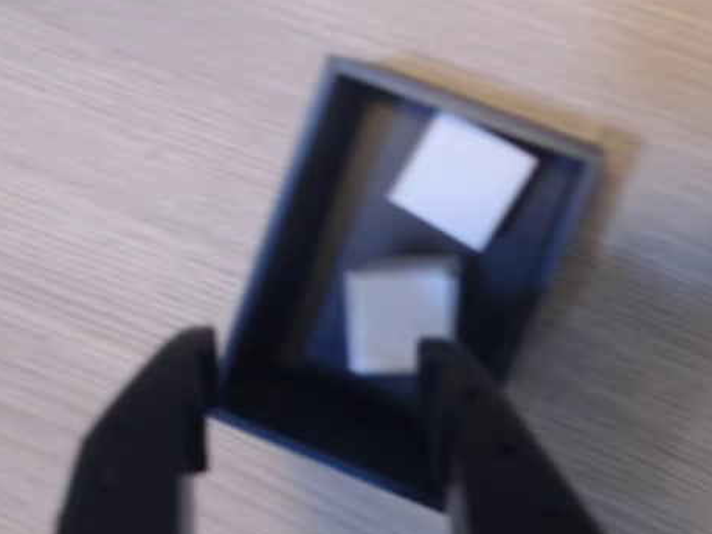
Operator: distance from the spot at pixel (526, 398) to the spot at pixel (517, 159), in metres?
Robot: 0.059 m
Operator: distance from the spot at pixel (383, 162) to the spot at pixel (411, 193), in metres?
Robot: 0.015 m
Operator: distance from the spot at pixel (594, 492) to the spot at pixel (497, 312), in metres?
Robot: 0.058 m
Operator: distance from camera to the spot at pixel (447, 182), in metres?
Robot: 0.139 m
Operator: What's the z-distance of the spot at pixel (411, 193) from the camera, in metres?
Robot: 0.141 m
Operator: How far does the spot at pixel (526, 398) lie from the point of view of this shot, in metres?
Robot: 0.162 m
Operator: What distance is the spot at pixel (517, 159) from the camera at, in metres?
Robot: 0.135 m
